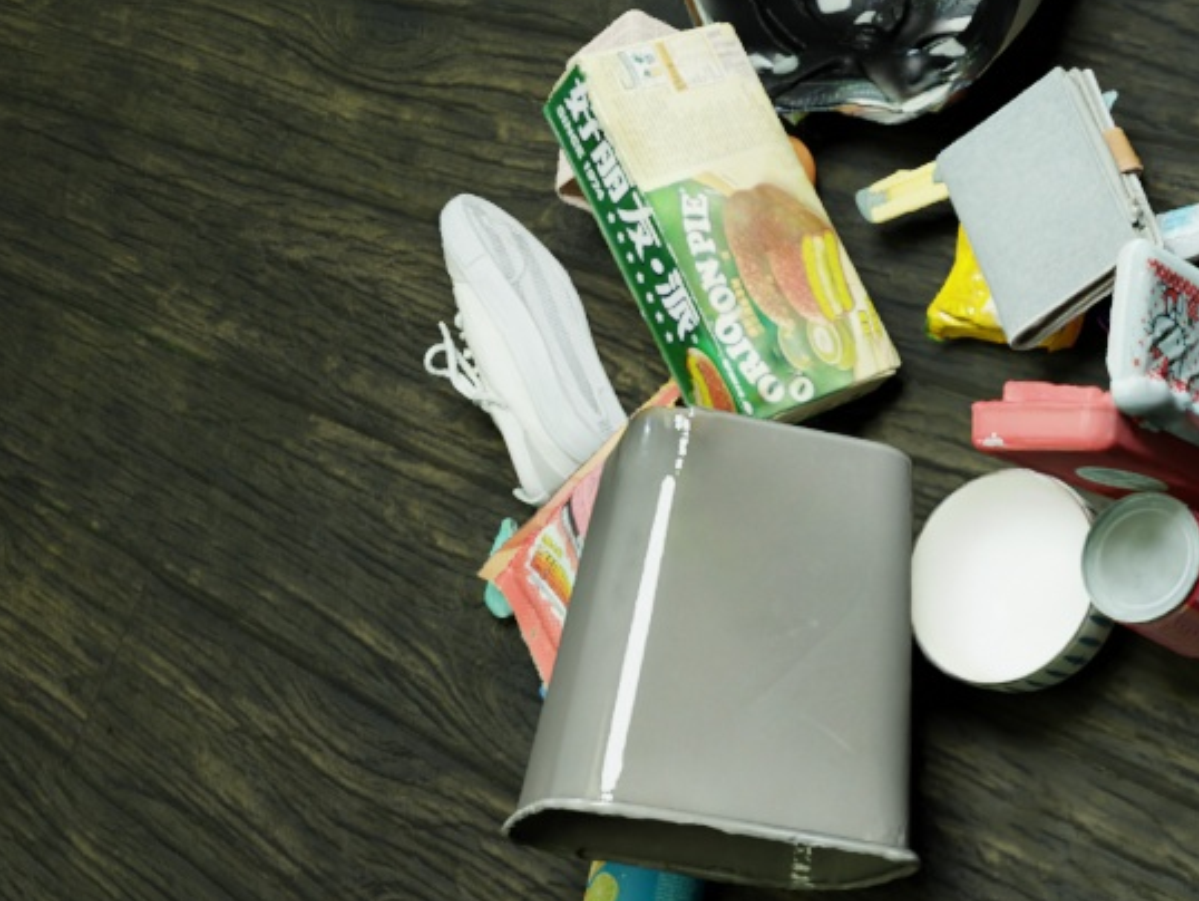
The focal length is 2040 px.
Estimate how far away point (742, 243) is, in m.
1.17
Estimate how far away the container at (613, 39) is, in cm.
136.5
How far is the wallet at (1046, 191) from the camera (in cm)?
111.4
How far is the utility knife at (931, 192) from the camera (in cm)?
117.9
